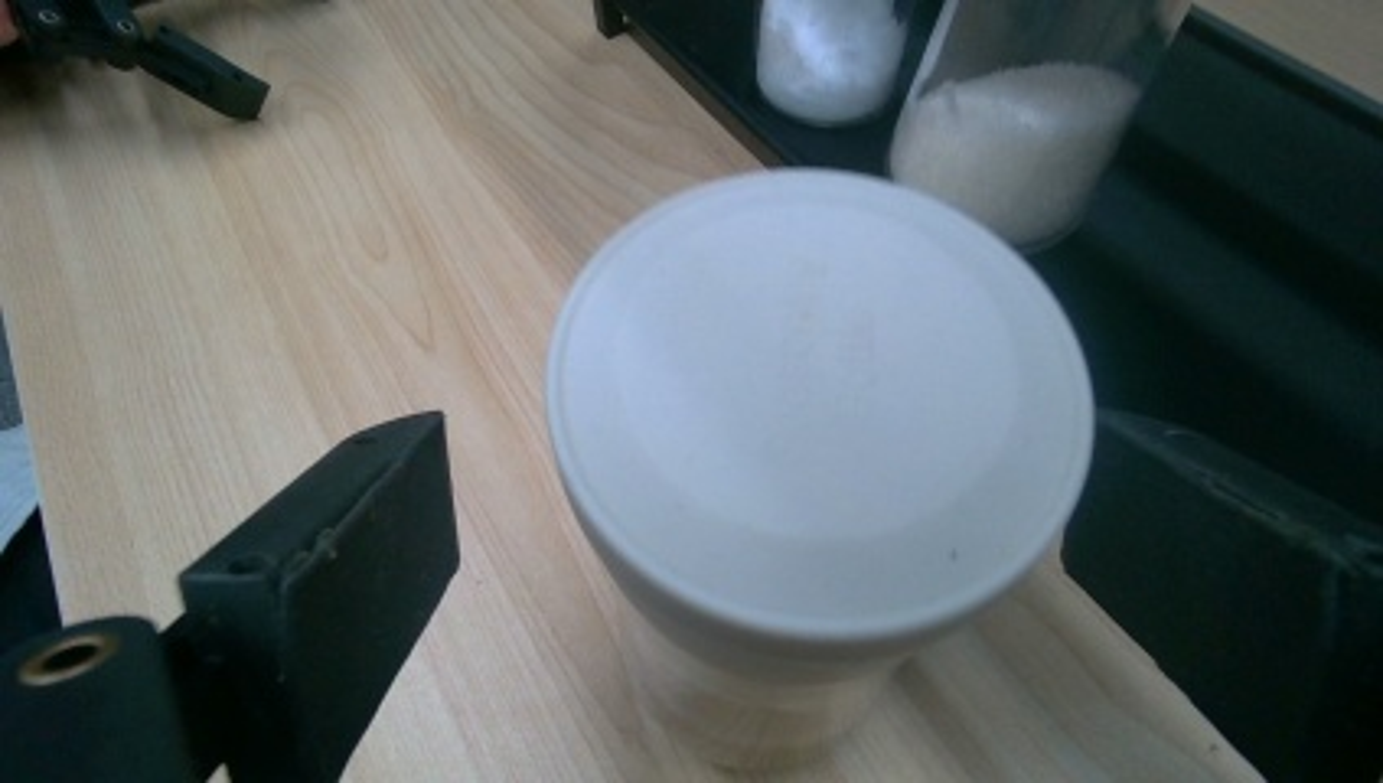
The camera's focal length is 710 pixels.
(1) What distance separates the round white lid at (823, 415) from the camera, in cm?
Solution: 7.0 cm from the camera.
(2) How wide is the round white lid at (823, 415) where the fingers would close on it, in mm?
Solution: I'd put it at 54 mm.
